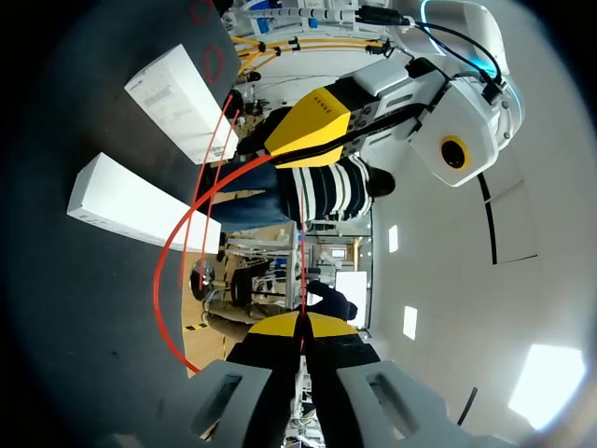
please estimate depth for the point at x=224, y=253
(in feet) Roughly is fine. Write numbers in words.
Six feet.

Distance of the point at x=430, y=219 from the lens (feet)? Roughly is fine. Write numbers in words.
Nine feet.

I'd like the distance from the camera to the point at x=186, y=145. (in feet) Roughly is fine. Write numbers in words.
One foot.

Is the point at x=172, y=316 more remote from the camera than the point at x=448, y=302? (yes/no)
No.

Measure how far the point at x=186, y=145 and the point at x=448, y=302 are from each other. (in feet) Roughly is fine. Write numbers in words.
Nine feet.

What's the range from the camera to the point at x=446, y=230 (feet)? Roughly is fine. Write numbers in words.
Seven feet.

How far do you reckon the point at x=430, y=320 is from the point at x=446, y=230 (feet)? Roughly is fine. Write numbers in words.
Four feet.

